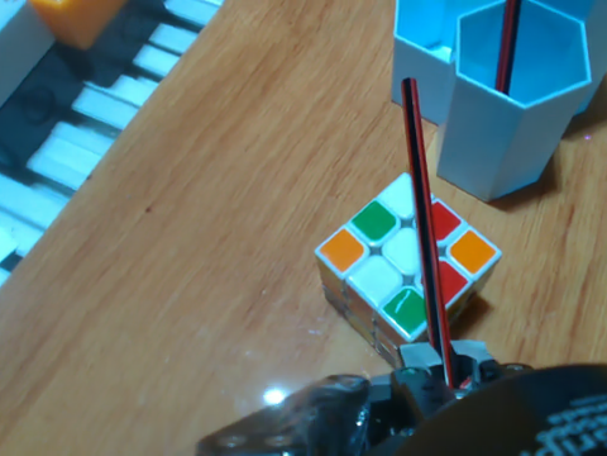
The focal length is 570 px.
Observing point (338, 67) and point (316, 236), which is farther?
point (338, 67)

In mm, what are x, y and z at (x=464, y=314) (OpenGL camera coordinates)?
(78, -42, -274)

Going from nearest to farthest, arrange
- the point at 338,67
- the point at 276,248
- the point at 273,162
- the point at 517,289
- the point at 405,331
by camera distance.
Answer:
the point at 405,331
the point at 517,289
the point at 276,248
the point at 273,162
the point at 338,67

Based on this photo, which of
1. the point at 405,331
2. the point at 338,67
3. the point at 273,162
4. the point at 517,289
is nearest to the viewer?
the point at 405,331

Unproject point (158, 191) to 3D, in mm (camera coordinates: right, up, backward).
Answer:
(-79, 20, -322)

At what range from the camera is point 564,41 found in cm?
25.6

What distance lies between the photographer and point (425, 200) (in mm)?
198

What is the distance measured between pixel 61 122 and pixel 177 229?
0.356 feet

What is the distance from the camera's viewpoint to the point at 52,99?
34.5 centimetres

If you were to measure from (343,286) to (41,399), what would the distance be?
15.4 centimetres

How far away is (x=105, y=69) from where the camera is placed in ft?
1.164

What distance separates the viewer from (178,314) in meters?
0.288

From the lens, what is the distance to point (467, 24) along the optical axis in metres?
0.256

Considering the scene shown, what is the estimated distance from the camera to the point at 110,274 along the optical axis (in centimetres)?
30.2

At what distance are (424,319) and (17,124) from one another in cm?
24.8

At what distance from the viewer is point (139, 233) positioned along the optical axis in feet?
1.019

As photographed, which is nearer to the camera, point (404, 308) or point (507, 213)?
point (404, 308)

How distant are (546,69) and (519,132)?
0.056 m

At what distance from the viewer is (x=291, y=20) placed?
0.372 m

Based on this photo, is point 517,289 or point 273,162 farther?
point 273,162

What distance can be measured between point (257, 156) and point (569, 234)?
0.569 ft

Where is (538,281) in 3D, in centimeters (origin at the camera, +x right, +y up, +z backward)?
(11.6, -2.7, -27.8)
